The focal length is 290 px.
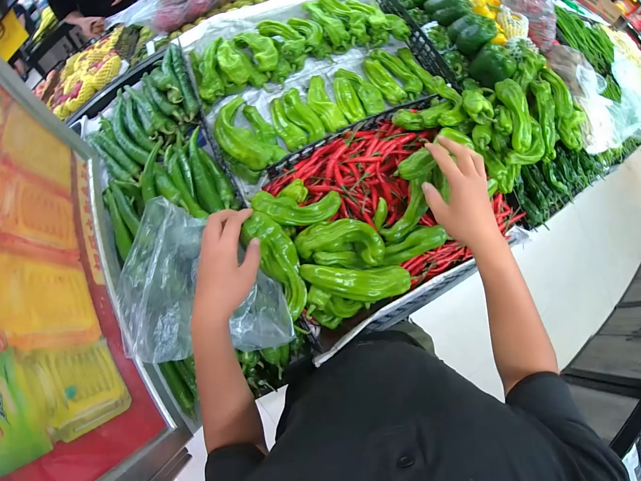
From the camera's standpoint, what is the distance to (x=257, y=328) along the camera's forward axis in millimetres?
424

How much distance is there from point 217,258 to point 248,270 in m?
0.04

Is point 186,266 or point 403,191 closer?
point 186,266

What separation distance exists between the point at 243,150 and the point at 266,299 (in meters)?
0.25

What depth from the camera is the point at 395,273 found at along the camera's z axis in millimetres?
463

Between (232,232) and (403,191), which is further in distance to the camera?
(403,191)

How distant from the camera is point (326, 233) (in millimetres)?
452

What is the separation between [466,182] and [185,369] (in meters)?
0.53

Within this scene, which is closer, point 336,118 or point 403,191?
point 403,191

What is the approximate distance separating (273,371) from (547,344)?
0.48 m

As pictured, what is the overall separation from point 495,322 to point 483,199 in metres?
0.17

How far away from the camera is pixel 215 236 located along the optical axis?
36.2 centimetres

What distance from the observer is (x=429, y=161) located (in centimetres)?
41.4

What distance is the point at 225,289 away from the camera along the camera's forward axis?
339mm

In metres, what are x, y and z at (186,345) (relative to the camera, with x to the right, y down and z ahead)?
(-0.205, 0.149, 0.379)

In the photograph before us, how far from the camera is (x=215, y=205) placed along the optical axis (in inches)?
17.69

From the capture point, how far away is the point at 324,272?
0.42 m

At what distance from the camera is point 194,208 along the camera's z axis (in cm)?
42.4

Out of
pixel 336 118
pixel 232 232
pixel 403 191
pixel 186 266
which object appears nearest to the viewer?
pixel 232 232

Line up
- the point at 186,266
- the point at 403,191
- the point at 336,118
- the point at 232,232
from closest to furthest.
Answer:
the point at 232,232 → the point at 186,266 → the point at 403,191 → the point at 336,118

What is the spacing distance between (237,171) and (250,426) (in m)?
0.44

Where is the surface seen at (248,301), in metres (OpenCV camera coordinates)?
(-0.116, 0.093, 0.441)

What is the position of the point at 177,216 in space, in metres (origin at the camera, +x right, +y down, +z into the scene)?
(-0.192, -0.034, 0.353)
